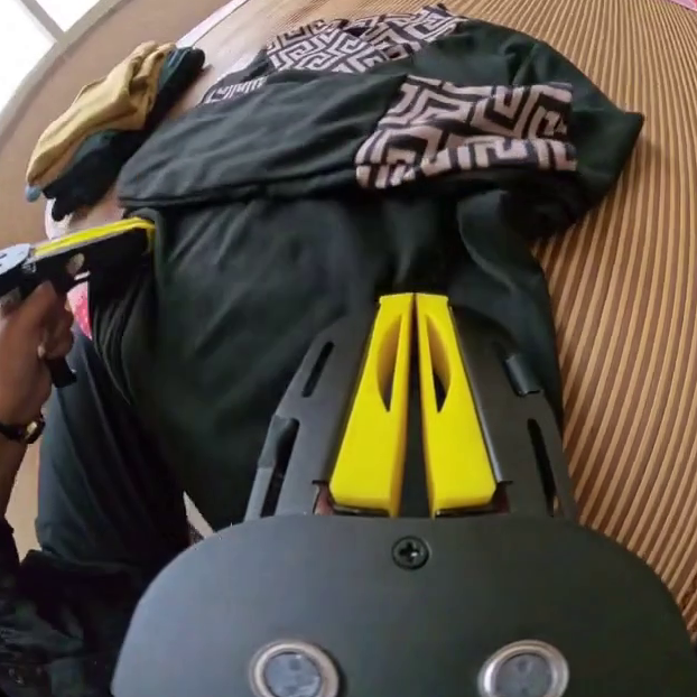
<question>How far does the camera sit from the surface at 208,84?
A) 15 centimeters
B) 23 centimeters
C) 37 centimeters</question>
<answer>C) 37 centimeters</answer>
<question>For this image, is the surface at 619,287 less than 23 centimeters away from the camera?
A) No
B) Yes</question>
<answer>B) Yes</answer>
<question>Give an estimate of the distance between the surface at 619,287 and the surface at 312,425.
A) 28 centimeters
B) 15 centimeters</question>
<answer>B) 15 centimeters</answer>
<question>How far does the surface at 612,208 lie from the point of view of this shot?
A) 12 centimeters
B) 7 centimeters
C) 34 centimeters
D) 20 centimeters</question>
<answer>A) 12 centimeters</answer>
